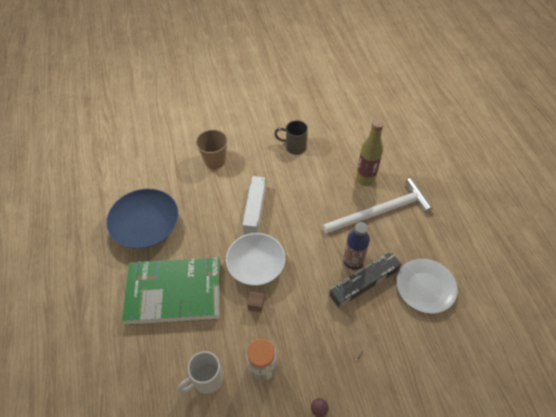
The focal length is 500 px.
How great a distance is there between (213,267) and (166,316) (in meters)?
0.169

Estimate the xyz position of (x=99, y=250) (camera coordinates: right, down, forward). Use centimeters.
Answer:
(-48.0, 11.3, 134.2)

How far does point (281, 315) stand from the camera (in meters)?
1.232

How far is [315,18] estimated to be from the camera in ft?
6.312

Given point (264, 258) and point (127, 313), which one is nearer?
point (127, 313)

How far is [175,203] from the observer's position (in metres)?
1.371

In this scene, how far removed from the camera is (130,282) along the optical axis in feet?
4.120

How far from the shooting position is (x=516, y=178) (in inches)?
57.92

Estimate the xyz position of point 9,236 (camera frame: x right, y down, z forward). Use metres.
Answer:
(-0.734, 0.077, 1.369)

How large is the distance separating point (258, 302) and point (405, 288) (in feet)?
1.226

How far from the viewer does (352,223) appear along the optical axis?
1.372 m

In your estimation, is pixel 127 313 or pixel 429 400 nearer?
pixel 429 400

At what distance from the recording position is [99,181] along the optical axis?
1.477 meters

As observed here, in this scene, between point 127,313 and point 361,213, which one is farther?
point 361,213

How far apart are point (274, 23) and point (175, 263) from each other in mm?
1081

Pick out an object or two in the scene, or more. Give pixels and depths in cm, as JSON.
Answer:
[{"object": "jar", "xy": [261, 359], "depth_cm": 106.7}, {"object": "bowl", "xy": [255, 259], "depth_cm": 131.8}, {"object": "ball", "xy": [320, 407], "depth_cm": 107.0}, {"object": "mug", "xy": [203, 372], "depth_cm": 115.1}]

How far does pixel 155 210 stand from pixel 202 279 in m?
0.276

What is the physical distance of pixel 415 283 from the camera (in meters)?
1.274
